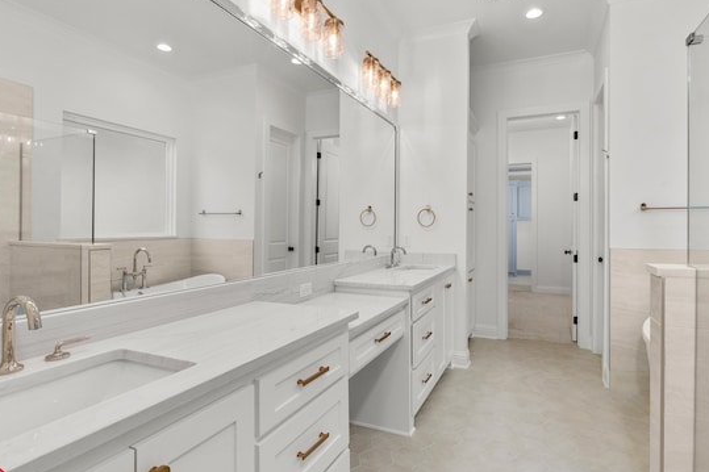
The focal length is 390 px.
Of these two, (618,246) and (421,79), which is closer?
(618,246)

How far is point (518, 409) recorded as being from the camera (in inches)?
98.2

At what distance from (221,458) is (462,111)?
3063 mm

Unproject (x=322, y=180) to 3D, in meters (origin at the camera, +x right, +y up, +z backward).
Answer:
(-0.18, 0.33, -2.34)

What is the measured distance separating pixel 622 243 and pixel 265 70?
8.96 ft

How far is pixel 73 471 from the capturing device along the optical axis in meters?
0.62

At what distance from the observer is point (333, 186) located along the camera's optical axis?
8.06 feet

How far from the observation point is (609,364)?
9.26 ft

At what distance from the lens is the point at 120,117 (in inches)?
47.7

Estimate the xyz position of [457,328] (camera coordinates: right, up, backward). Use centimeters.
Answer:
(87, -77, -327)

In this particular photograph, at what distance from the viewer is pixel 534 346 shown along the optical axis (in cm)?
377

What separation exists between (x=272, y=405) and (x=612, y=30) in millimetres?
3426

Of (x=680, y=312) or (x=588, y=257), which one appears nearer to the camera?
(x=680, y=312)

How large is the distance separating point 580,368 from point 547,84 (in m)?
2.71

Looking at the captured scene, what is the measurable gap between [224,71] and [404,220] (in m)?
2.18

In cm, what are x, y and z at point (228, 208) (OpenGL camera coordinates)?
(-51, 11, -162)

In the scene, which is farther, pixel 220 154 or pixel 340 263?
pixel 340 263

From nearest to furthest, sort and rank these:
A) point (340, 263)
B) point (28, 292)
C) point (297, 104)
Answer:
point (28, 292) < point (297, 104) < point (340, 263)

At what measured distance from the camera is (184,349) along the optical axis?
3.42 feet

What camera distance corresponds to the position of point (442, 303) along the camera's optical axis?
9.60 ft

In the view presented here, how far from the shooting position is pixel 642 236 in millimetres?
2769

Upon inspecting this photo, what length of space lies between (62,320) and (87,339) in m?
0.08

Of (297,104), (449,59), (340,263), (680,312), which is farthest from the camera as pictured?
(449,59)
